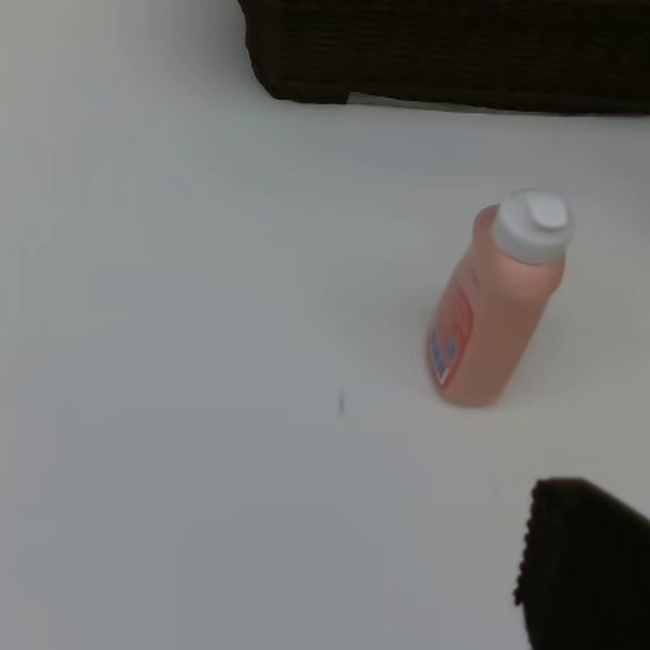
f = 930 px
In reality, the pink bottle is 39 mm wide.
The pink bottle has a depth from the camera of 350 mm.
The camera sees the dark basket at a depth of 463 mm.
